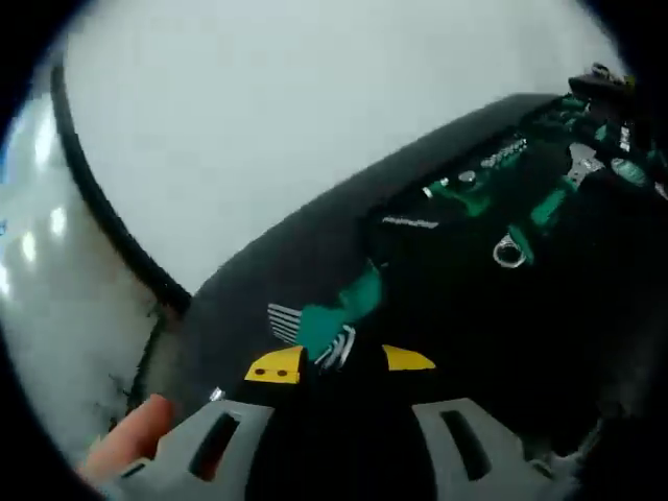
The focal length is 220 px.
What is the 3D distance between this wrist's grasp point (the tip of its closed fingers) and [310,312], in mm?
72

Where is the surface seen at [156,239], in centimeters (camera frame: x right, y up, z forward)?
(-46.3, 2.7, 41.7)

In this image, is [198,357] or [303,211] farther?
[303,211]

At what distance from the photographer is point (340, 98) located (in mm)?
380

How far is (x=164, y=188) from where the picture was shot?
37.2 cm

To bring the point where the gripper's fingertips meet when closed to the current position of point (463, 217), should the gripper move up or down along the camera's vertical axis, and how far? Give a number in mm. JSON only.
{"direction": "up", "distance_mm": 73}

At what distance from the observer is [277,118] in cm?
37.5

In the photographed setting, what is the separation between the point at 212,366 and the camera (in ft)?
0.711

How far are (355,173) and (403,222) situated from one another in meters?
0.334

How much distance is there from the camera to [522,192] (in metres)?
0.116

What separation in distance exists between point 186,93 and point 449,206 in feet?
1.693

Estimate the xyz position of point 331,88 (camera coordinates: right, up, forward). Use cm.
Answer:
(-1.6, 33.1, 36.5)

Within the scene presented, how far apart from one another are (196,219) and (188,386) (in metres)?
0.360

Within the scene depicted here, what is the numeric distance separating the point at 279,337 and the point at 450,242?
0.167 metres

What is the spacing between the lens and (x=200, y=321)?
1.113 feet

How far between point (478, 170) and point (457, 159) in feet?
0.143

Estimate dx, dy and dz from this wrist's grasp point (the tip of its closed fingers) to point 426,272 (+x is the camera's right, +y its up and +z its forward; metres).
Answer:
(0.055, 0.037, 0.003)

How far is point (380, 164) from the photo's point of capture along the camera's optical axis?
39.9 cm

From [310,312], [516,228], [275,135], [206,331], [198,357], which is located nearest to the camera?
[516,228]

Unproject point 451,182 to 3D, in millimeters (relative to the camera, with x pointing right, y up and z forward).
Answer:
(102, 62, 176)

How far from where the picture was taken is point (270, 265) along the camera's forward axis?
12.71 inches

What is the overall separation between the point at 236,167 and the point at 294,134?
0.457ft

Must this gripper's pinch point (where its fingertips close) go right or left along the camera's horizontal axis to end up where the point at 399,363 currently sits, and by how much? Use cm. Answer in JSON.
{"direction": "right", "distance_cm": 3.0}

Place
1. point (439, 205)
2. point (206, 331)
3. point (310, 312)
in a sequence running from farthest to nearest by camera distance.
point (206, 331) → point (310, 312) → point (439, 205)

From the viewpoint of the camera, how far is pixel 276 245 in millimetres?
367

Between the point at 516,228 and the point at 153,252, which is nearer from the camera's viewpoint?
the point at 516,228

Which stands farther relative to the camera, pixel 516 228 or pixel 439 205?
pixel 439 205
